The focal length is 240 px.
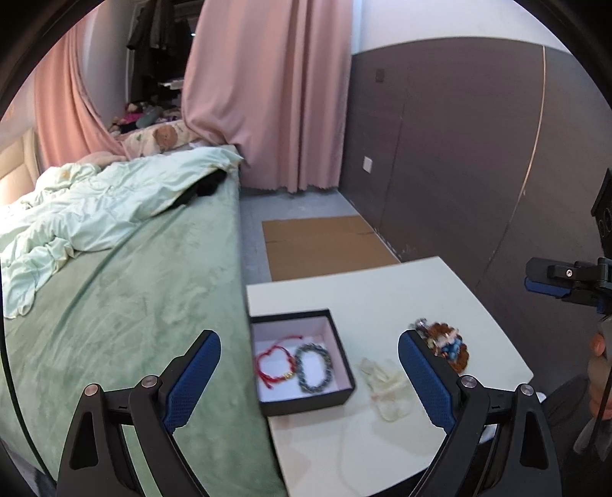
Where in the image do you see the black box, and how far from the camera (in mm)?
(302, 403), 217 mm

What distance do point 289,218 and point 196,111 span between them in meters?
0.954

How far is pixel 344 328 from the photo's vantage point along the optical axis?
0.349 meters

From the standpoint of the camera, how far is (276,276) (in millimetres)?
1082

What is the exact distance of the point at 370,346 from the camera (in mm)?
324

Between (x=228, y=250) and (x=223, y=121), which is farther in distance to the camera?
(x=223, y=121)

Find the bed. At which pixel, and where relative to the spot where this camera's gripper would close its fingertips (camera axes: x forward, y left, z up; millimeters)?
(115, 306), offset (195, 359, -41)

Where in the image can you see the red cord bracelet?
(274,365)

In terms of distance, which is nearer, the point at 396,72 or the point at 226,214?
the point at 226,214

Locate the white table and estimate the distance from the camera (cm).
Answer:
[383,291], 41.5 cm

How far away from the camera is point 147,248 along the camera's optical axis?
0.467 metres

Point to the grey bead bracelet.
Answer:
(314, 368)

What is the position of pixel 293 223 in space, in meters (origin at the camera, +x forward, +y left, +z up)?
(1.457, 0.093, 0.262)

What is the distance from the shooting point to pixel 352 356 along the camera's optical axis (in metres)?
0.311

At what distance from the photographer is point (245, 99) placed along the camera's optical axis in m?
1.211

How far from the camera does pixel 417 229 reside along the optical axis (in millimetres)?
1047

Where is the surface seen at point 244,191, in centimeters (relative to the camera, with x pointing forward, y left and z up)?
(181.2, 51.5, 60.5)

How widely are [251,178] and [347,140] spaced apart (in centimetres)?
77.9

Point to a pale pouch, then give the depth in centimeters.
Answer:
(386, 388), 27.1 centimeters

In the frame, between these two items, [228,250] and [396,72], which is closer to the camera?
[228,250]

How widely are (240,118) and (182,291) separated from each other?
1.389 metres

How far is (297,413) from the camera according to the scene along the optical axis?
23.8cm

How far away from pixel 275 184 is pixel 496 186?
1.470 metres
